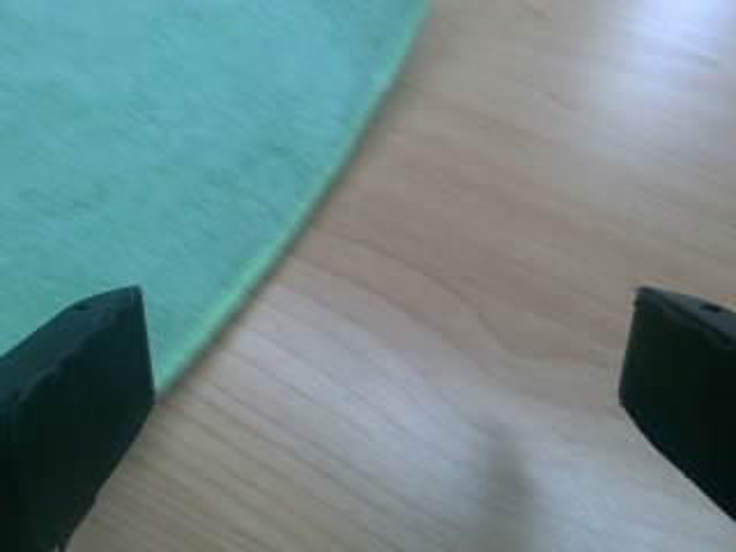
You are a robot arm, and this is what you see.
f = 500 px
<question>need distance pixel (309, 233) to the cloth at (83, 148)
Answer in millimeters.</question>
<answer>92 millimeters</answer>
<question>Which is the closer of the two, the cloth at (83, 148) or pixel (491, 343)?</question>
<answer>pixel (491, 343)</answer>
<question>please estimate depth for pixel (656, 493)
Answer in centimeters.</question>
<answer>12.7 centimeters</answer>
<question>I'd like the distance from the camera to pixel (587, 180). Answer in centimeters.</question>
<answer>17.8 centimeters</answer>
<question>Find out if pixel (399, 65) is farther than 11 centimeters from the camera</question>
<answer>yes</answer>
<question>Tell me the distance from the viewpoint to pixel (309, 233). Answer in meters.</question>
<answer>0.162 meters</answer>
